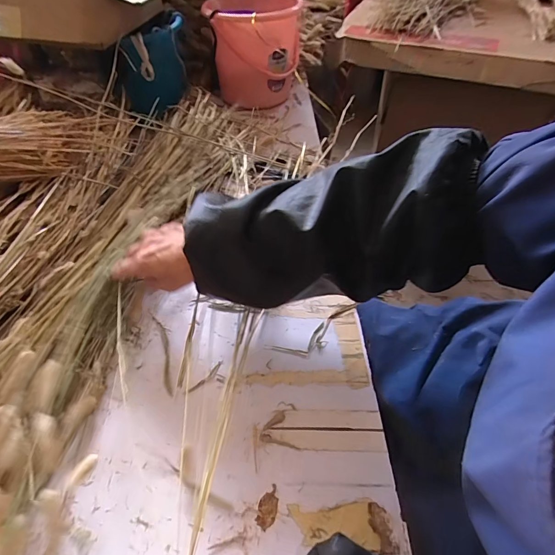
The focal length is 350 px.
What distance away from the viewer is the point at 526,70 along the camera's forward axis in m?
0.725

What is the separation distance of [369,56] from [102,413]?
0.895m

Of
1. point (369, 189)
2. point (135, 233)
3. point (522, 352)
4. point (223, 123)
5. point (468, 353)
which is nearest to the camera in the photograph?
point (522, 352)

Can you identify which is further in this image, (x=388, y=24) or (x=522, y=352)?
(x=388, y=24)

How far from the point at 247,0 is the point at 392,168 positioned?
721 mm

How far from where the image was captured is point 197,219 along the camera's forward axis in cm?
31.8

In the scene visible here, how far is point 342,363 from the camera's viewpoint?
41.0cm

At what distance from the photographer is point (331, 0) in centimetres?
144.9

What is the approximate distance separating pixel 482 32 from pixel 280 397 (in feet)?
3.151

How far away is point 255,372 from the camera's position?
0.401 metres

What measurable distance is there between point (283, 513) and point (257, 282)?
0.209 m

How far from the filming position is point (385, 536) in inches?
12.17

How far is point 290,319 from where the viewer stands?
44.8cm

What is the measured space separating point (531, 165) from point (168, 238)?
1.046 ft

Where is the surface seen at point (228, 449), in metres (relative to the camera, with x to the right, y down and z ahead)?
(-0.050, 0.171, 0.346)

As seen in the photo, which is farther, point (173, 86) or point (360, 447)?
point (173, 86)

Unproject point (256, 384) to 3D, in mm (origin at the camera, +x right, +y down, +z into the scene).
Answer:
(-26, 120, 392)

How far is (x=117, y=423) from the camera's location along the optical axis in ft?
1.182

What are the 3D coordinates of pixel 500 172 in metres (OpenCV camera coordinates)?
(0.148, -0.070, 0.241)

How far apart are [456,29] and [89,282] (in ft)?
3.269

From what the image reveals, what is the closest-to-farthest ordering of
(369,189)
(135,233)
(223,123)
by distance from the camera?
1. (369,189)
2. (135,233)
3. (223,123)

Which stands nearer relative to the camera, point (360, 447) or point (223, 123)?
point (360, 447)

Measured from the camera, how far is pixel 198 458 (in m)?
0.329
